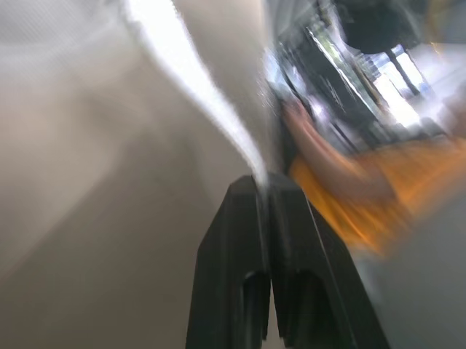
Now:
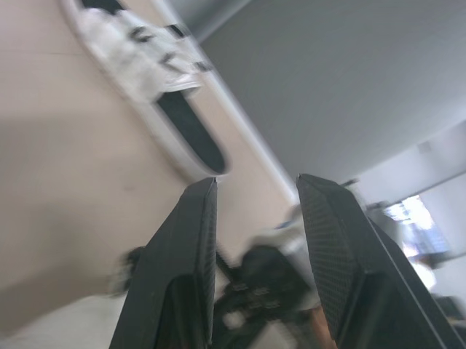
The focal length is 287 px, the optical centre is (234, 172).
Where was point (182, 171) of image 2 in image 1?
out of view
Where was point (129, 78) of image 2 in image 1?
out of view
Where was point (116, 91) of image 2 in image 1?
out of view
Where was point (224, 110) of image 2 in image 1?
out of view
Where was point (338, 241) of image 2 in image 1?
on the gripper
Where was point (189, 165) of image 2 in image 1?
out of view
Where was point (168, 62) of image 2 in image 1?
out of view
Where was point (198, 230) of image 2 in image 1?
on the gripper
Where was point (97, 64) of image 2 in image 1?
out of view
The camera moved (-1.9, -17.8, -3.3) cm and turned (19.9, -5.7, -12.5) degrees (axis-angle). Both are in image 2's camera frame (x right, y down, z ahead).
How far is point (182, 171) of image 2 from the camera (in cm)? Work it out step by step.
Same point in image 1: out of view, so can't triangulate
Estimated depth ≈ 29.5 cm
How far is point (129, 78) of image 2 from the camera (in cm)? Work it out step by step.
Same point in image 1: out of view, so can't triangulate
Estimated depth ≈ 28.1 cm
